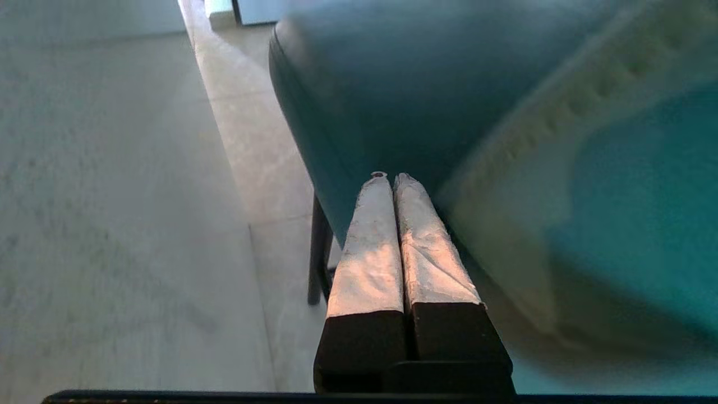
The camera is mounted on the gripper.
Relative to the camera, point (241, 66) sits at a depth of 146.7 cm.
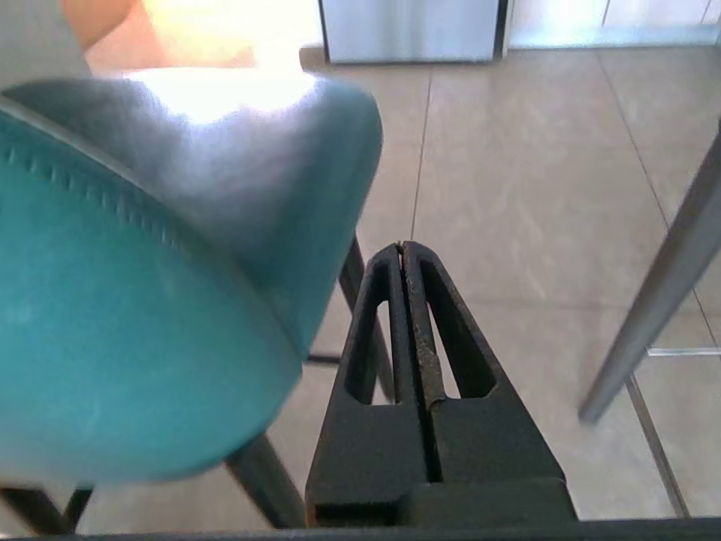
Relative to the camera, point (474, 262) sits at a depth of 111.3 cm.
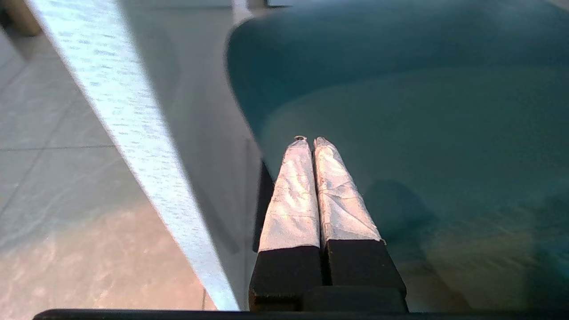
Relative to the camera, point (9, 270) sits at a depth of 73.8 cm.
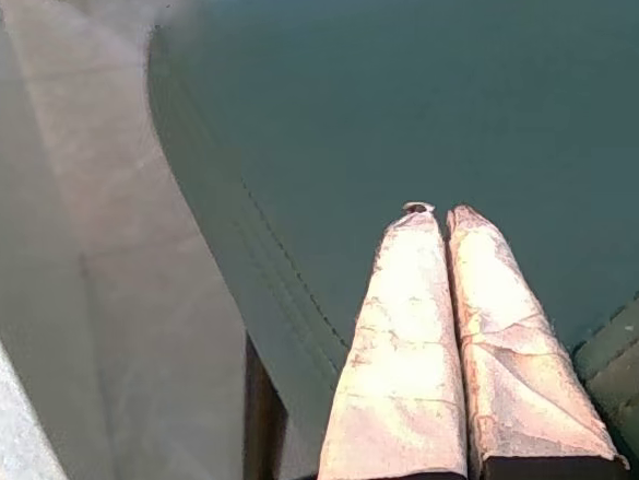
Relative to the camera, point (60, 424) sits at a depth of 58.8 cm.
